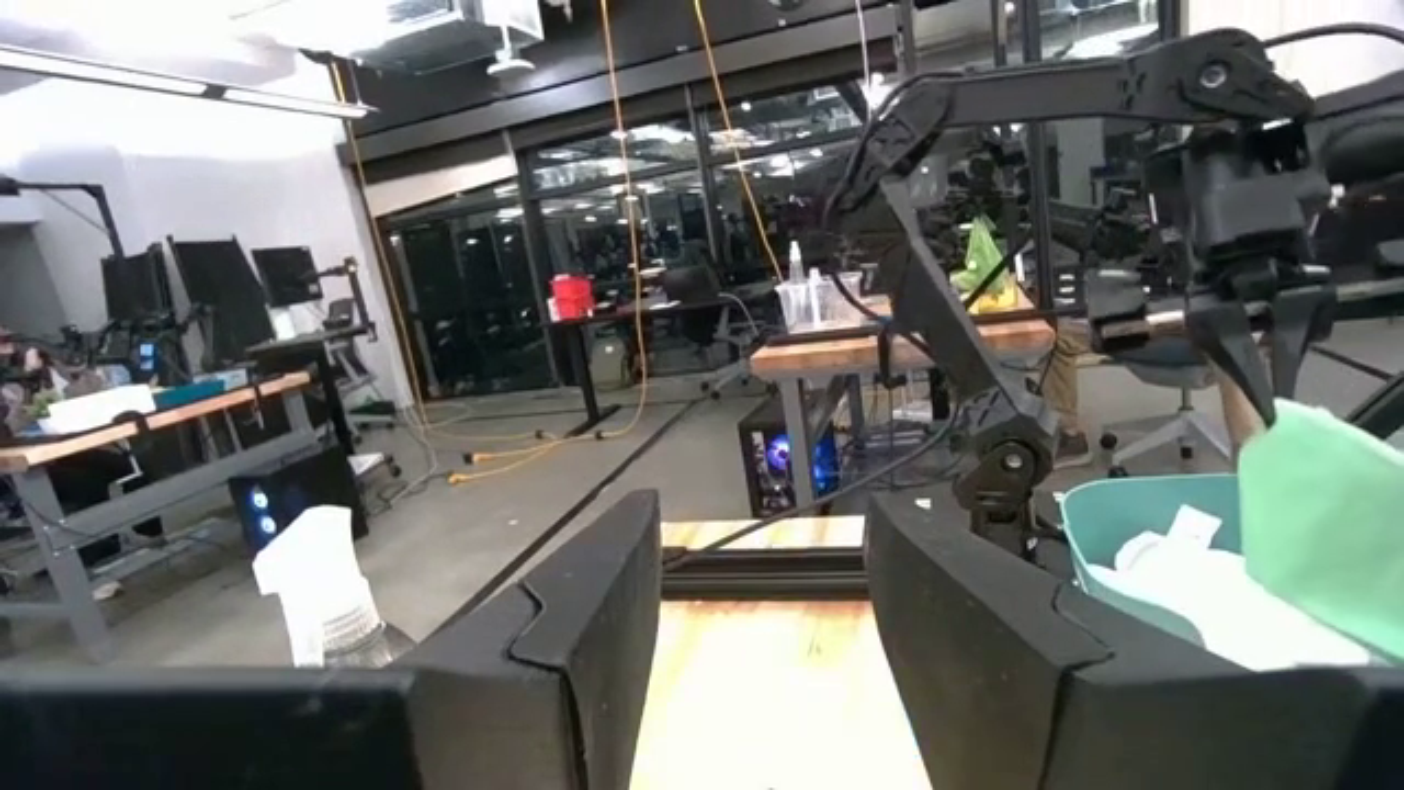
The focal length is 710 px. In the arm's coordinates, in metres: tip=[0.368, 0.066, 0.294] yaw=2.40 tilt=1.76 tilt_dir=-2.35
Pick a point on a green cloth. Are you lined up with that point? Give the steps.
Green cloth: pixel (1319, 470)
Where the gripper would land if lowered straight down: below the image
Gap right in the image ≈ 0.319 m
Gap up in the image ≈ 0.280 m
Image right, in the arm's axes = (cos(yaw), sin(yaw)) = (cos(2.40), sin(2.40)) = (-0.737, 0.675)
Image up, in the arm's axes = (-sin(yaw), cos(yaw)) = (-0.675, -0.737)
Move = gap right × image right + gap up × image up = 0.319 × (-0.737, 0.675) + 0.280 × (-0.675, -0.737) = (-0.424, 0.009) m
Target = tip + move = (0.368, 0.066) + (-0.424, 0.009) = (-0.056, 0.075) m
Distance to move = √((-0.424)² + 0.009²) = 0.424 m
Lined up (within 0.02 m)? 0.424 ≥ 0.02, so no
